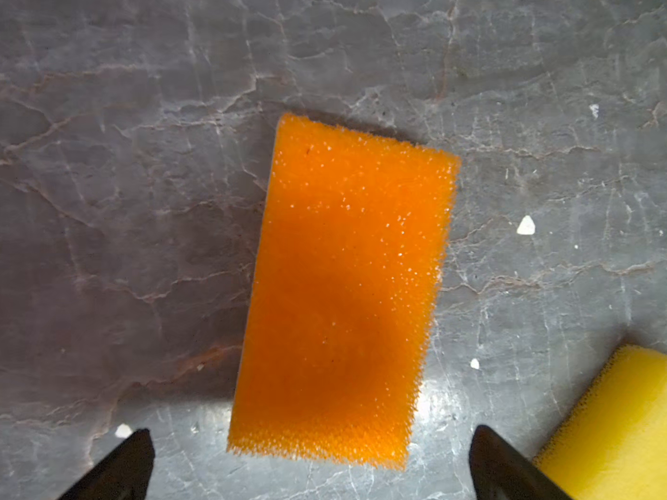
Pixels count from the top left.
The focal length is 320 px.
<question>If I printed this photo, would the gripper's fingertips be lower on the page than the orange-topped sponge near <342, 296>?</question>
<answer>Yes.</answer>
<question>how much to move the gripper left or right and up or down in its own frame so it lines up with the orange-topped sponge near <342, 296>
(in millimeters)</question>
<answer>You'd move 13 millimetres to the right and 25 millimetres up.</answer>
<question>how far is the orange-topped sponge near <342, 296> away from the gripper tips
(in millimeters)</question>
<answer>47 millimetres away.</answer>
